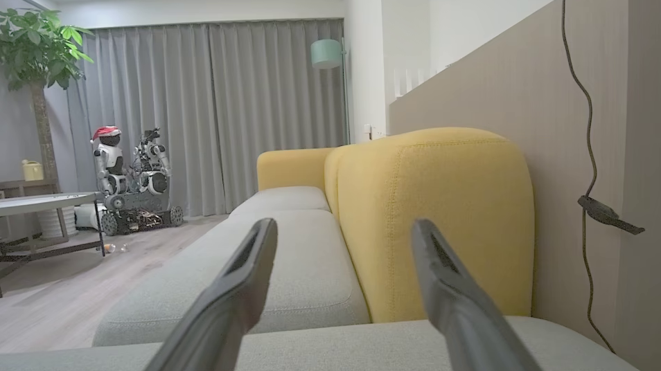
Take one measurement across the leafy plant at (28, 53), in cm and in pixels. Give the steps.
Actual size ~ 60.5 cm
Opposite edges: (27, 8), (30, 84)
Size in pixels = sqrt((30 - 27)**2 + (84 - 8)**2) = 76 px
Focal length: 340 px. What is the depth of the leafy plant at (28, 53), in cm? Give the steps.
Distance = focal length * actual size / size in pixels = 340 * 60.5 / 76 = 270.7 cm
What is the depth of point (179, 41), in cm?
357.2
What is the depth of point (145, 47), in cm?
354.7
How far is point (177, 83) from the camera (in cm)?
361.2
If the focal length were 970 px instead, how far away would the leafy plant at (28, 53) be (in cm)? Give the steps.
Distance = focal length * actual size / size in pixels = 970 * 60.5 / 76 = 772.2 cm
